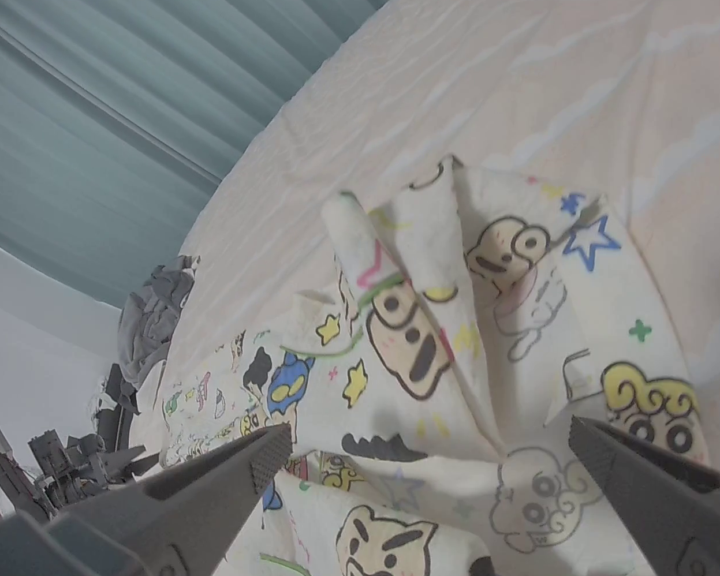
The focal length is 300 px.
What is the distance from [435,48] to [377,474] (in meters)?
0.45

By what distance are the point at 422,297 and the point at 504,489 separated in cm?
8.4

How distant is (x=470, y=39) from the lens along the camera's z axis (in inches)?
10.03

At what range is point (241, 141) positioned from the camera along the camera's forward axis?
1462 mm

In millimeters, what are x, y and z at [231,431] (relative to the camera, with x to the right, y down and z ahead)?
(-127, 136, 269)

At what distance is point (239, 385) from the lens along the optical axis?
0.983 feet

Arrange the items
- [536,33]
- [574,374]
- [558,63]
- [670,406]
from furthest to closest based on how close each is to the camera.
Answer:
[536,33], [558,63], [574,374], [670,406]

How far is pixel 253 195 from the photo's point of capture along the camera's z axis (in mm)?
628

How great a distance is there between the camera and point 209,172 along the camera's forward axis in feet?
5.14

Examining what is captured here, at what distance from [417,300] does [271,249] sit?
0.32 m

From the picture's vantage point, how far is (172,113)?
128.9cm

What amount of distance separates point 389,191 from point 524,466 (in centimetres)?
20.4

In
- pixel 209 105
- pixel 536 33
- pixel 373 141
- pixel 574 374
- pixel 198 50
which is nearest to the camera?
pixel 574 374

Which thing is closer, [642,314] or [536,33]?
[642,314]

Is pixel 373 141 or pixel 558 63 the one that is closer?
pixel 558 63

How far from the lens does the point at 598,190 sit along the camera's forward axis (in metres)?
0.10

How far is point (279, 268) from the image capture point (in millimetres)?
337

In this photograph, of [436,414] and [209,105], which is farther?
[209,105]

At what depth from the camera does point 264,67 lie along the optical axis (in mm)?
1198

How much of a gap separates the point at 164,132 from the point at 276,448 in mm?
1828

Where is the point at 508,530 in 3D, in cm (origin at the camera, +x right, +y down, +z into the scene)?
(5.2, 9.5, 8.7)

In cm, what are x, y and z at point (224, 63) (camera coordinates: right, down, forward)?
(-67.9, -101.5, 115.7)

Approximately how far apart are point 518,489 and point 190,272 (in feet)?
3.05
